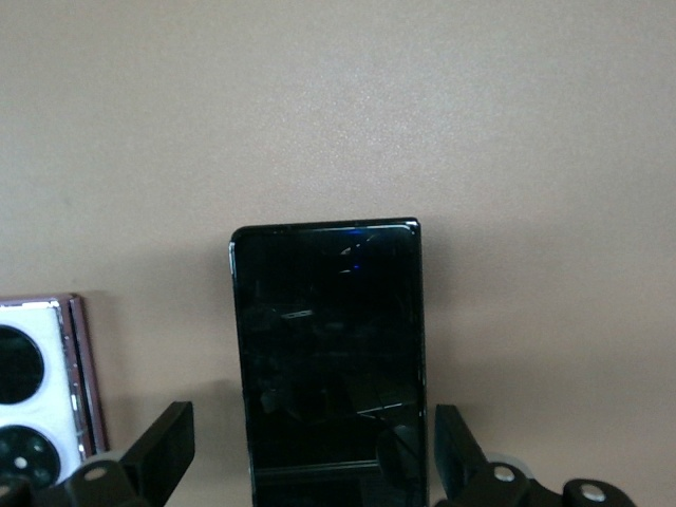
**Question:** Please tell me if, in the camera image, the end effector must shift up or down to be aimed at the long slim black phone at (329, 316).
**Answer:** Up

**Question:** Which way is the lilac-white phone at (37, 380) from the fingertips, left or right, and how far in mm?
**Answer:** Left by 107 mm

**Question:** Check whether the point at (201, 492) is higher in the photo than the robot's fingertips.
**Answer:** No

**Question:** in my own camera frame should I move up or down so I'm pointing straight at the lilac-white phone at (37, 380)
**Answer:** Up

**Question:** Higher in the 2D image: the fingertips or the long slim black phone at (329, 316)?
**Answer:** The long slim black phone at (329, 316)

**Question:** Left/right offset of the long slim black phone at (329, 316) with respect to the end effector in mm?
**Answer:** Right by 6 mm

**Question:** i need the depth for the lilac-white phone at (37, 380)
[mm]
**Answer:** 156 mm

